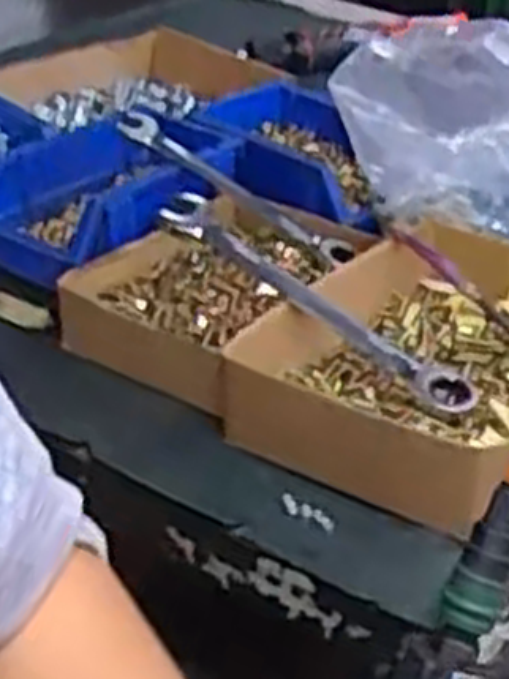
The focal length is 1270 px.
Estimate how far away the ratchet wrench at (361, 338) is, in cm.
72.1
